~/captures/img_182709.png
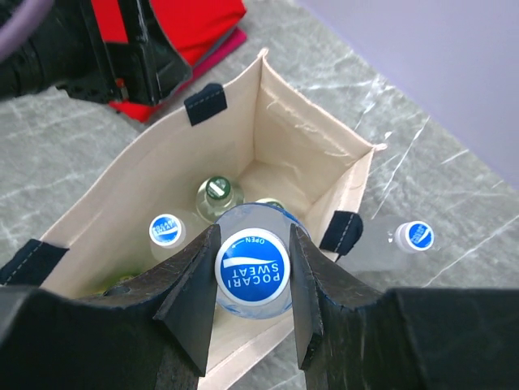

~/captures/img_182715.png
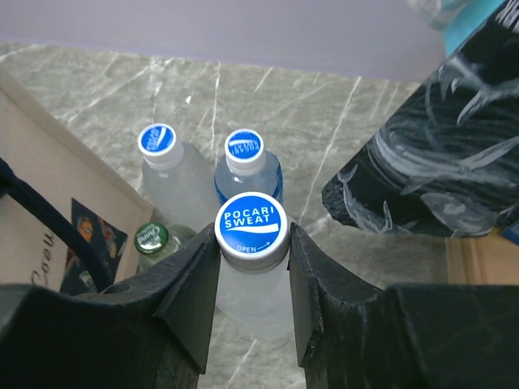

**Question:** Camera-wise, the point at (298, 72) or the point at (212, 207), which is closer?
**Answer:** the point at (212, 207)

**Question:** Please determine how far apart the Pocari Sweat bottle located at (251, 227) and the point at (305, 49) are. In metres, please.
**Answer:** 0.459 meters

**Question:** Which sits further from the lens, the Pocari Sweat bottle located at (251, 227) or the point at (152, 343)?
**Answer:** the Pocari Sweat bottle located at (251, 227)

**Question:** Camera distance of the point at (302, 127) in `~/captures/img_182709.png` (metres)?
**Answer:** 0.312 meters

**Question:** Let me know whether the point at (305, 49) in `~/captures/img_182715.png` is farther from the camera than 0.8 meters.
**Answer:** nope

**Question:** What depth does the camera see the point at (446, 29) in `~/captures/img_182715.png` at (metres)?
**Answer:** 0.211 meters

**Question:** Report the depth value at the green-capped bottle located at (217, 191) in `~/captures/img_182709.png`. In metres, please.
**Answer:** 0.348 meters

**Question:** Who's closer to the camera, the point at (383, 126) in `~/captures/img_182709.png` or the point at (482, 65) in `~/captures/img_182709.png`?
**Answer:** the point at (482, 65) in `~/captures/img_182709.png`

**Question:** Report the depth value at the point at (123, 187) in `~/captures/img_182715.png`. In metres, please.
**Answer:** 0.372 meters

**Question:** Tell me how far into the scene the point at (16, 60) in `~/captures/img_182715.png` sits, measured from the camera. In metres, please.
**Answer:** 0.572 meters

